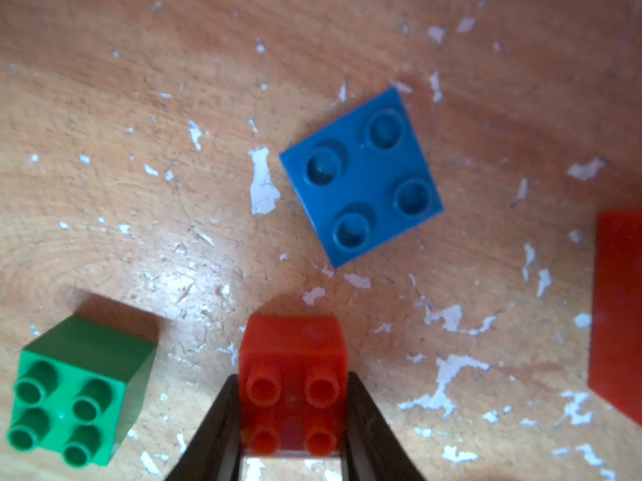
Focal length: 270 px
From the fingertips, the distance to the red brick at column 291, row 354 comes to 0.028m.
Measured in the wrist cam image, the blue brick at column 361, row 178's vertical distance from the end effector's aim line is 0.069m up.
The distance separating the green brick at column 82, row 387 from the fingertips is 0.065m.
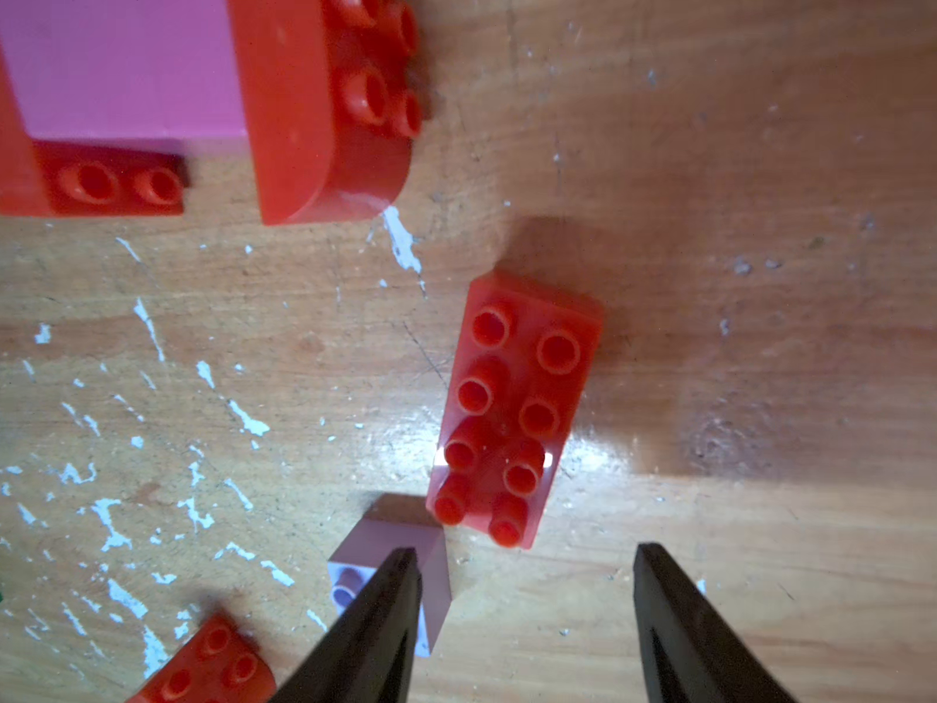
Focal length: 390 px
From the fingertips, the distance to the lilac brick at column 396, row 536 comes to 0.059m.
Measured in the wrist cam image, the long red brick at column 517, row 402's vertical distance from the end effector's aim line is 0.034m up.
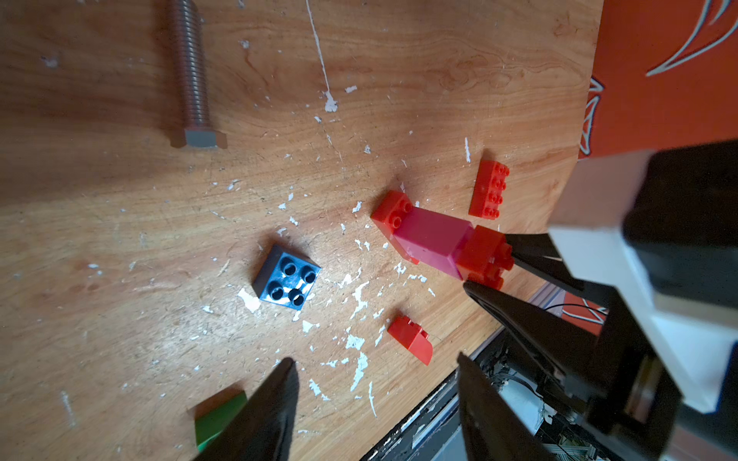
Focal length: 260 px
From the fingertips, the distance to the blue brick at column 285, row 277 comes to 0.096m.
